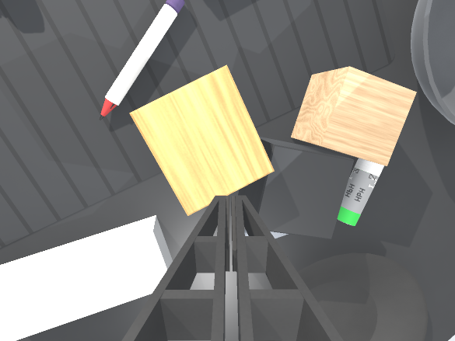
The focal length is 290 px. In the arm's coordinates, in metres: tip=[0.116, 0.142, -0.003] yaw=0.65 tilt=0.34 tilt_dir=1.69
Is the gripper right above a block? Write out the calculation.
Block: pixel (204, 140)
Where the gripper would land: (215, 176)
Offset right in the image ≈ -0.004 m
Offset up in the image ≈ 0.017 m
Image right, in the arm's axes = (cos(yaw), sin(yaw)) = (cos(0.65), sin(0.65)) = (0.796, 0.605)
Image up, in the arm's axes = (-sin(yaw), cos(yaw)) = (-0.605, 0.796)
Move = offset right × image right + offset up × image up = -0.004 × (0.796, 0.605) + 0.017 × (-0.605, 0.796) = (-0.013, 0.011) m
Target = tip + move = (0.116, 0.142) + (-0.013, 0.011) = (0.103, 0.153) m
Length of the move = √((-0.013)² + 0.011²) = 0.017 m
Lined up (within 0.02 m)? 0.017 < 0.02, so yes
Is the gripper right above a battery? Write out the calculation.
Battery: pixel (358, 190)
Where the gripper would land: (215, 176)
Offset right in the image ≈ 0.112 m
Offset up in the image ≈ -0.029 m
Image right, in the arm's axes = (cos(yaw), sin(yaw)) = (cos(0.65), sin(0.65)) = (0.796, 0.605)
Image up, in the arm's axes = (-sin(yaw), cos(yaw)) = (-0.605, 0.796)
Move = offset right × image right + offset up × image up = 0.112 × (0.796, 0.605) + (-0.029) × (-0.605, 0.796) = (0.107, 0.045) m
Target = tip + move = (0.116, 0.142) + (0.107, 0.045) = (0.223, 0.187) m
Length of the move = √(0.107² + 0.045²) = 0.116 m
Lined up (within 0.02 m)? 0.116 ≥ 0.02, so no
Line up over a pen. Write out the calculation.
Pen: pixel (142, 53)
Where the gripper would land: (215, 176)
Offset right in the image ≈ -0.035 m
Offset up in the image ≈ 0.064 m
Image right, in the arm's axes = (cos(yaw), sin(yaw)) = (cos(0.65), sin(0.65)) = (0.796, 0.605)
Image up, in the arm's axes = (-sin(yaw), cos(yaw)) = (-0.605, 0.796)
Move = offset right × image right + offset up × image up = -0.035 × (0.796, 0.605) + 0.064 × (-0.605, 0.796) = (-0.067, 0.030) m
Target = tip + move = (0.116, 0.142) + (-0.067, 0.030) = (0.049, 0.172) m
Length of the move = √((-0.067)² + 0.030²) = 0.073 m
Lined up before moving (within 0.02 m)? 0.073 ≥ 0.02, so no
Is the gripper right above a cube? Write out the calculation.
Cube: pixel (353, 113)
Where the gripper would land: (215, 176)
Offset right in the image ≈ 0.084 m
Offset up in the image ≈ 0.028 m
Image right, in the arm's axes = (cos(yaw), sin(yaw)) = (cos(0.65), sin(0.65)) = (0.796, 0.605)
Image up, in the arm's axes = (-sin(yaw), cos(yaw)) = (-0.605, 0.796)
Move = offset right × image right + offset up × image up = 0.084 × (0.796, 0.605) + 0.028 × (-0.605, 0.796) = (0.050, 0.073) m
Target = tip + move = (0.116, 0.142) + (0.050, 0.073) = (0.166, 0.215) m
Length of the move = √(0.050² + 0.073²) = 0.088 m
Lined up (within 0.02 m)? 0.088 ≥ 0.02, so no
